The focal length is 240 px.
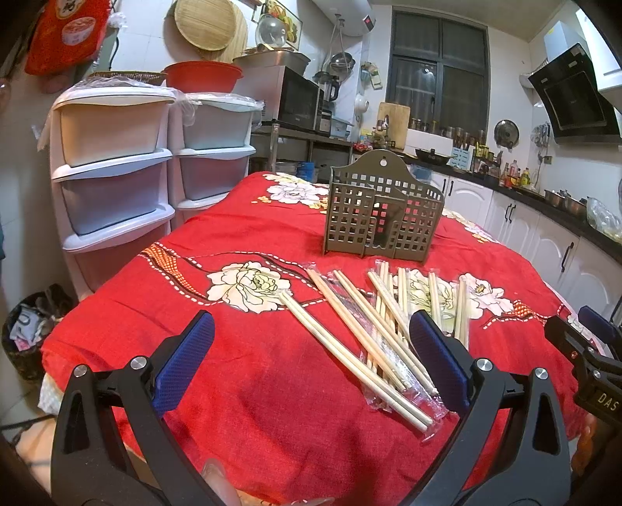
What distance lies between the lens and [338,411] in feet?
0.435

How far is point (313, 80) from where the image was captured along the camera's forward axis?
4.080 feet

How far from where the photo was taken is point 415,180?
14.74 inches

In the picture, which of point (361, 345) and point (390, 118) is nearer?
point (361, 345)

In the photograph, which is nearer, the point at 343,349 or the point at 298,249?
the point at 343,349

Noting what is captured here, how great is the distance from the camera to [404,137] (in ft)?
6.902

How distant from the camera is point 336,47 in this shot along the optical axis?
5.480 feet

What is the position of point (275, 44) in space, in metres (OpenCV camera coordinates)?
(-0.208, -1.208, 1.033)

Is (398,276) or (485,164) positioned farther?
(485,164)

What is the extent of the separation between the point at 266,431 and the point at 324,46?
2.470 meters

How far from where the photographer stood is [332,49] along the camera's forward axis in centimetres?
166.8

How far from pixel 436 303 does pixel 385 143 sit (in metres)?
2.172

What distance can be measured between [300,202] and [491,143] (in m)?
2.377

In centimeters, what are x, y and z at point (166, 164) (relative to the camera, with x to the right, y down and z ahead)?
(-41.9, -24.3, 57.7)

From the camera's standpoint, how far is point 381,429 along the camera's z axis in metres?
0.120

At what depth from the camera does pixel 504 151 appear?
5.456ft

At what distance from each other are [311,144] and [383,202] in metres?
1.817
